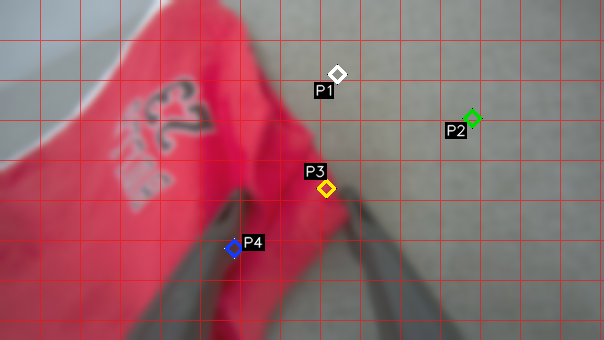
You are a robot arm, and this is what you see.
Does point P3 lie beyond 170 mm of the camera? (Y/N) N
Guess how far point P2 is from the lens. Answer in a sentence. That's 92 mm.
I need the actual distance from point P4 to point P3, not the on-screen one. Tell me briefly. About 41 mm, straight-line.
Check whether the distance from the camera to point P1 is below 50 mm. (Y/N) N
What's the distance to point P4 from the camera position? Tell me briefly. Around 83 mm.
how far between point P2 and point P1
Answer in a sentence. It's about 62 mm.
